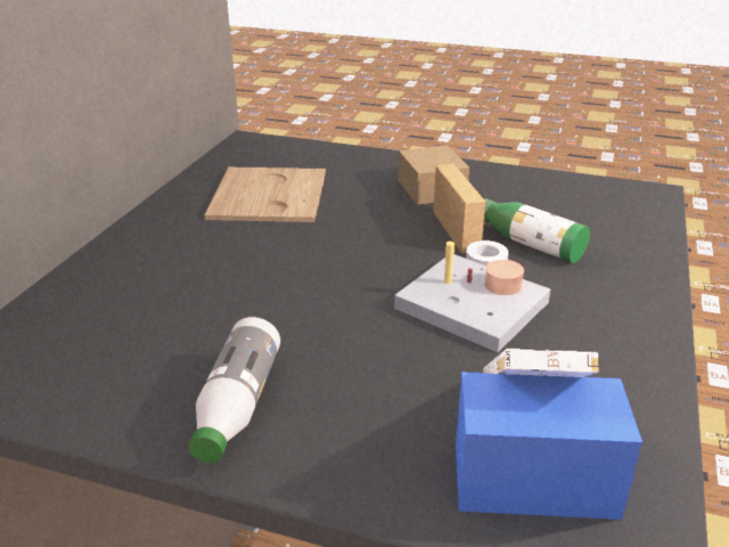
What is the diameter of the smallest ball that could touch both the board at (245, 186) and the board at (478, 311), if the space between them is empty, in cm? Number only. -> 22
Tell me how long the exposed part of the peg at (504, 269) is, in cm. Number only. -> 2
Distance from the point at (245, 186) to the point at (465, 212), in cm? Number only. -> 37
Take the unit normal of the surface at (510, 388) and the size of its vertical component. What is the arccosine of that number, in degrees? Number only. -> 0
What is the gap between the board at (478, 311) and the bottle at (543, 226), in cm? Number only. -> 8
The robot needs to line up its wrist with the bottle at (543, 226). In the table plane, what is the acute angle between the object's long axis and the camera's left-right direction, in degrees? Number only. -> 43
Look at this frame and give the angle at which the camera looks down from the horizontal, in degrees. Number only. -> 32
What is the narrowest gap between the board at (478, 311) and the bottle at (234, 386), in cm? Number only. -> 16
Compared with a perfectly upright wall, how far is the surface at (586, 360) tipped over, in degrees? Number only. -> 44
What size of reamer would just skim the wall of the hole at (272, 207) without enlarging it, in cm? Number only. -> 4
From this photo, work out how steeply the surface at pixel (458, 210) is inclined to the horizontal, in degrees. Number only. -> 90
